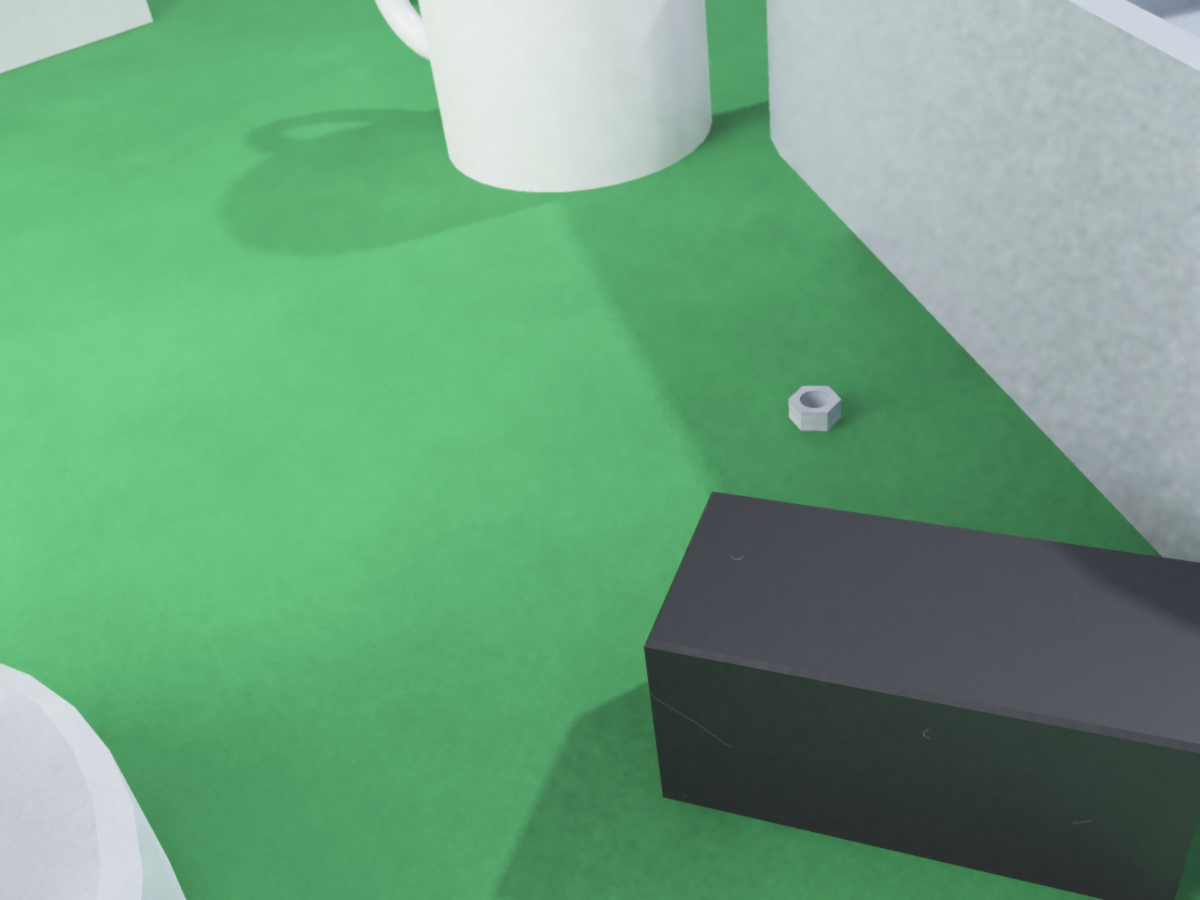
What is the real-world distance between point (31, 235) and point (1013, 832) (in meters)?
0.34

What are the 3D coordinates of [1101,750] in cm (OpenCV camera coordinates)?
(6.4, 3.8, 16.2)

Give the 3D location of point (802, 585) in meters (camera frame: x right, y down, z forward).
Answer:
(0.029, 0.020, 0.185)

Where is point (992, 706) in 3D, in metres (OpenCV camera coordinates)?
(0.051, 0.033, 0.165)

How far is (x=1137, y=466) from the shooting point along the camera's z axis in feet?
0.76

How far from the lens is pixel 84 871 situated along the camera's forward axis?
6.34 inches

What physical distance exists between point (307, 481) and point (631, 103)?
0.15m

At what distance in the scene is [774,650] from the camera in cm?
17.6

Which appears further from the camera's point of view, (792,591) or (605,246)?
(605,246)

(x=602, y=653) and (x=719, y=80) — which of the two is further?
(x=719, y=80)

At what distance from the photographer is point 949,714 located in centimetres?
16.7

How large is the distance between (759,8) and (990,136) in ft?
0.80

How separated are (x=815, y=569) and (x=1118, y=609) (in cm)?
4.2

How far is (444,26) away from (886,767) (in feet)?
0.85

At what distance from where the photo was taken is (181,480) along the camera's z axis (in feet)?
0.93

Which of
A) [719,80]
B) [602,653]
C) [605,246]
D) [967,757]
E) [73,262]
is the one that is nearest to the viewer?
[967,757]

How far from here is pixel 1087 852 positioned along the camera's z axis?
0.17 metres

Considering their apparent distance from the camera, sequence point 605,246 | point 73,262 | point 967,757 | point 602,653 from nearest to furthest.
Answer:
1. point 967,757
2. point 602,653
3. point 605,246
4. point 73,262

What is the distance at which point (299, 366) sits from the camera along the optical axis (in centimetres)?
31.5

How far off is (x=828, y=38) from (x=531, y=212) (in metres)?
0.10

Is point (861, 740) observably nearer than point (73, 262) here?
Yes

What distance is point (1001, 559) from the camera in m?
0.18

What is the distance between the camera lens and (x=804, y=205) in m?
0.35
